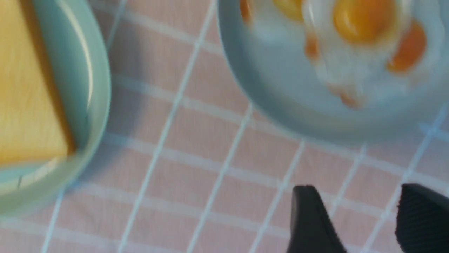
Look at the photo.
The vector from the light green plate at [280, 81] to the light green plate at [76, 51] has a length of 12.5 cm.
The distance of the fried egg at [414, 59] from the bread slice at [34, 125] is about 24.3 cm.
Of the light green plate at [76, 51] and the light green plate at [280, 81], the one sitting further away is the light green plate at [280, 81].
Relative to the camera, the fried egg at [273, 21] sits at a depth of 20.1 cm.
